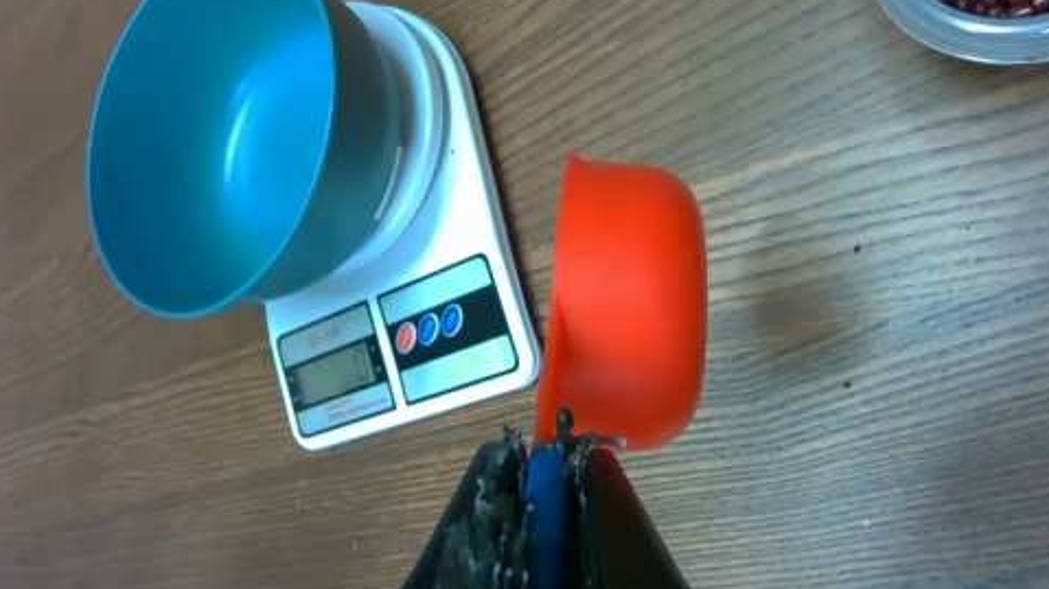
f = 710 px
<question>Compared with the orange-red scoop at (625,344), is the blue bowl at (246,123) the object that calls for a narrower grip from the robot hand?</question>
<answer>no</answer>
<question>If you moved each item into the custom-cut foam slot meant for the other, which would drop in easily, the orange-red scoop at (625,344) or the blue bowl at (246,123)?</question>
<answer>the orange-red scoop</answer>
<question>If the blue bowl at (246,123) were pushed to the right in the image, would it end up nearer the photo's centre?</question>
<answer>yes</answer>
